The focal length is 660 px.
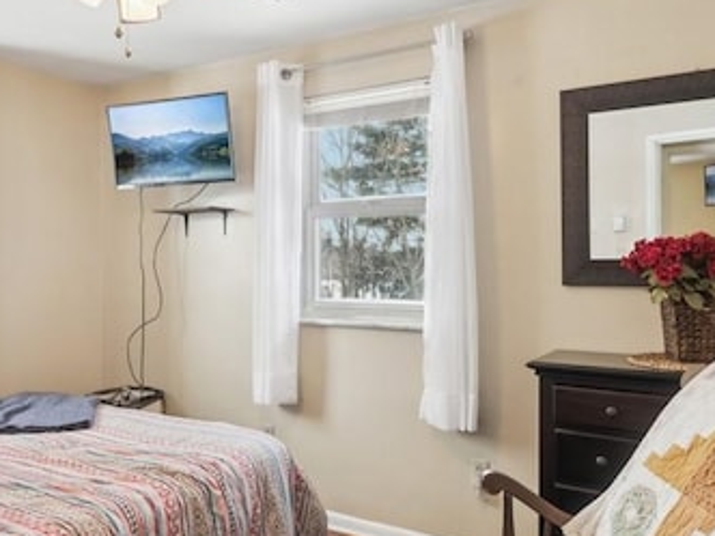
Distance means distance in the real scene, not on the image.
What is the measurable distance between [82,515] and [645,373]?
176 centimetres

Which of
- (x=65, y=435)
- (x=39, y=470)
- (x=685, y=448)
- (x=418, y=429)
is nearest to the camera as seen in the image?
(x=685, y=448)

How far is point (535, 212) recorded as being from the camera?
2.85 meters

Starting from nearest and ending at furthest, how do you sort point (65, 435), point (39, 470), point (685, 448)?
point (685, 448)
point (39, 470)
point (65, 435)

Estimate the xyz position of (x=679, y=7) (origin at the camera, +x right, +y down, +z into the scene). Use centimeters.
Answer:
(119, -98, 257)

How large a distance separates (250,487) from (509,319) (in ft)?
4.27

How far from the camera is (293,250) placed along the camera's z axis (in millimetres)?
3308

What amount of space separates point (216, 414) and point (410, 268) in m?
1.39

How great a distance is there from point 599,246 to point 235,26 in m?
1.92

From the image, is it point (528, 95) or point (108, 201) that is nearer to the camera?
point (528, 95)

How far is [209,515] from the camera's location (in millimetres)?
2124

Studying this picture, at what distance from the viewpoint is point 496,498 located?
294cm

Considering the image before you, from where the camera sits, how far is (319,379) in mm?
3347

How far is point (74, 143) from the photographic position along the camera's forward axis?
3919 mm

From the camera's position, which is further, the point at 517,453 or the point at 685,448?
the point at 517,453

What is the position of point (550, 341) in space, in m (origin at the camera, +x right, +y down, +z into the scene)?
(0.79, 0.30, 2.81)

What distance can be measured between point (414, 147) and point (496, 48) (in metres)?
0.58

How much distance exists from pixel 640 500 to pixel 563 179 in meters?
1.44

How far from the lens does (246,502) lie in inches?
90.2

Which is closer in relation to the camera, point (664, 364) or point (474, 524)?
point (664, 364)

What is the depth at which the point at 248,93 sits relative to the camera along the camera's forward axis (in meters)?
3.56

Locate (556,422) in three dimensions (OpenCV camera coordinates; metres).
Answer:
(0.68, 0.53, 2.35)

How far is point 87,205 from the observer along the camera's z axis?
13.1 ft
